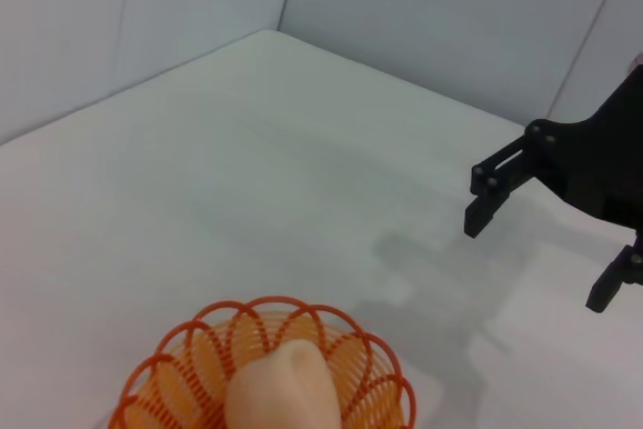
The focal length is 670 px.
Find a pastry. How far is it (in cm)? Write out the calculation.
Location: (282, 389)
Endpoints: (227, 384), (334, 384)
Size in the image = 334 - 227 = 107 px
Actual size ≈ 5.1 cm
Distance from the camera = focal length * actual size / size in the image = 670 * 5.1 / 107 = 31.9 cm
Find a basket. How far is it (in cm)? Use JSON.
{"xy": [176, 375], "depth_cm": 33.2}
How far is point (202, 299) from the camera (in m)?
0.443
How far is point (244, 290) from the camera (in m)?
0.460
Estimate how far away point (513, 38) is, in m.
0.844
